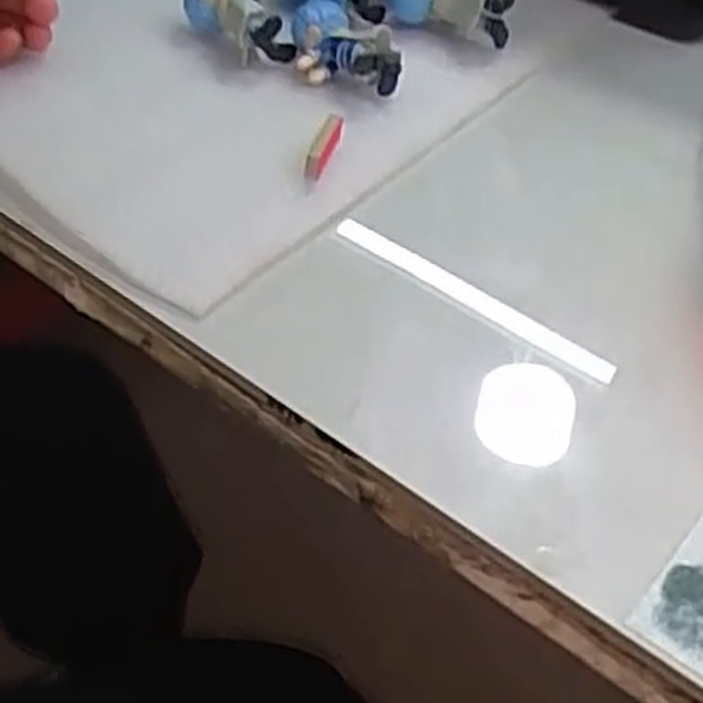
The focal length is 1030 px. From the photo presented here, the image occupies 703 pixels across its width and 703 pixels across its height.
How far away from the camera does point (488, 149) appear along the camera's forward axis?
0.459m

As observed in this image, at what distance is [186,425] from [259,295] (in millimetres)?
571

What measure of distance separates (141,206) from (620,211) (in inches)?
7.87

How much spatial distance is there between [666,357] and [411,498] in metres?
0.113

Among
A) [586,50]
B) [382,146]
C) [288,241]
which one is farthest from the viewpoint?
[586,50]

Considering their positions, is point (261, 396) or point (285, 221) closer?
point (261, 396)

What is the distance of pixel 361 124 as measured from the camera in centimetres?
46.8

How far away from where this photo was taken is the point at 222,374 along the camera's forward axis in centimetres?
37.1

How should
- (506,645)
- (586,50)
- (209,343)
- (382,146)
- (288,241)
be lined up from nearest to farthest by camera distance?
(209,343)
(288,241)
(382,146)
(586,50)
(506,645)

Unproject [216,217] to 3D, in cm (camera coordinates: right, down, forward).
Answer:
(-5.6, -5.5, 42.2)

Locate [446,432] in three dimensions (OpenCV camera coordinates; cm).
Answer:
(3.2, 2.7, 34.7)

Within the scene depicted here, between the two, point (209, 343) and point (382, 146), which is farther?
point (382, 146)

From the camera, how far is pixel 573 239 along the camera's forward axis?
41.2cm

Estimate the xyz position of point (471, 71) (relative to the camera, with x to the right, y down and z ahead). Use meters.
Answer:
(0.058, -0.136, 0.497)

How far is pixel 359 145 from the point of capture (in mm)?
457

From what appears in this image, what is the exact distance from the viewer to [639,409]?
0.358 m

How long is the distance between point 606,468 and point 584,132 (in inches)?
7.58

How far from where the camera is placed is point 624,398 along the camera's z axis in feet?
1.186

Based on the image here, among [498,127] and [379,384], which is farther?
[498,127]

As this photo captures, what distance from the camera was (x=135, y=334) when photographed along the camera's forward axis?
0.400 metres

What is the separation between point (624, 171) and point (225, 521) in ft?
1.969

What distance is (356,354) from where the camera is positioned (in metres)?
0.370
